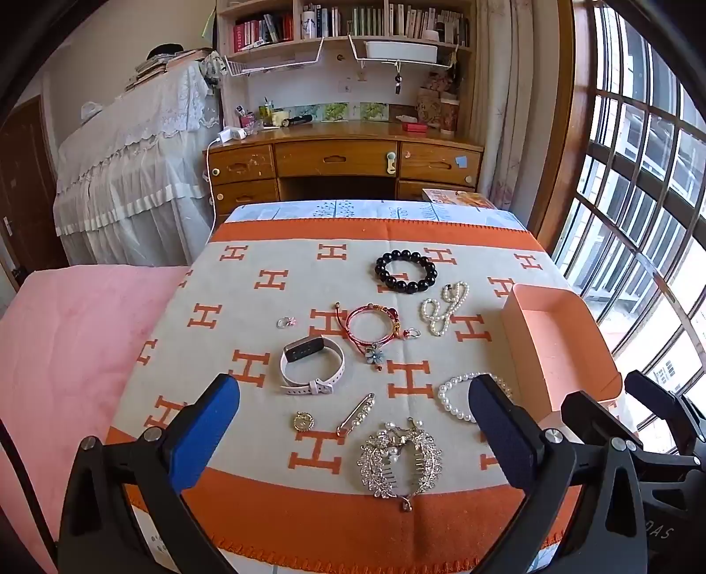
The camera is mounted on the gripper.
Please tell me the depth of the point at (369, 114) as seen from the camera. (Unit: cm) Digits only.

125

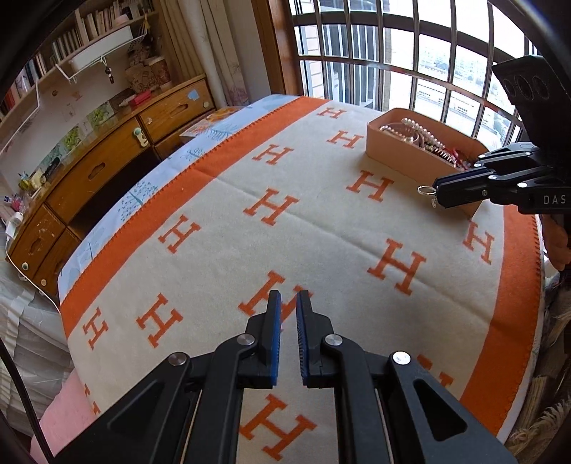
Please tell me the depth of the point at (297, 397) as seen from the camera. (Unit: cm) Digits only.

13

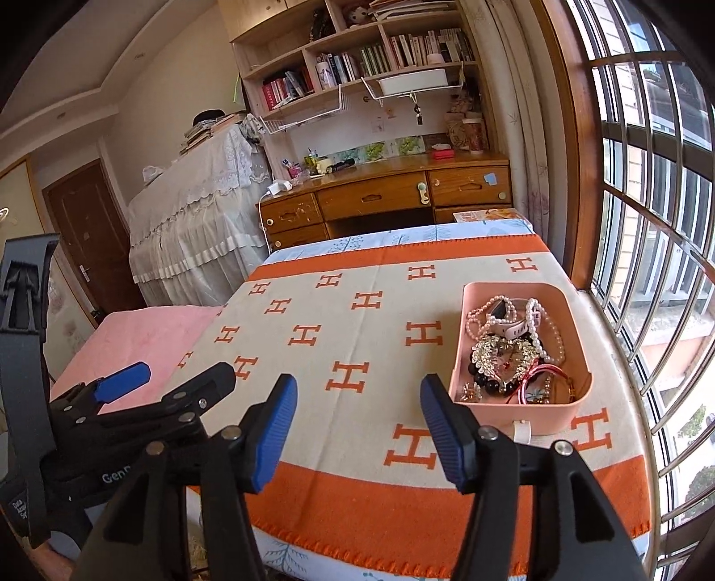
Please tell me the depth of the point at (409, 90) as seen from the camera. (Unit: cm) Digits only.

92

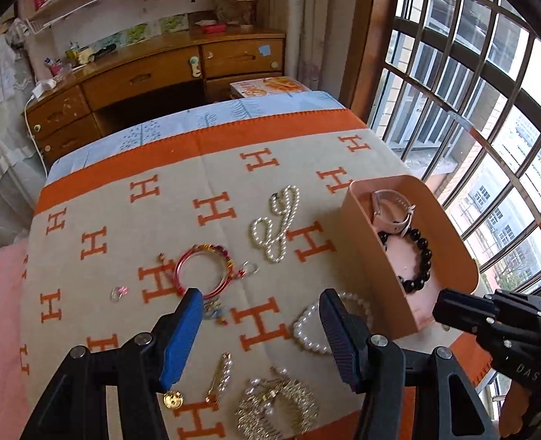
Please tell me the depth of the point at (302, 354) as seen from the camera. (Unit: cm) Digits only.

19

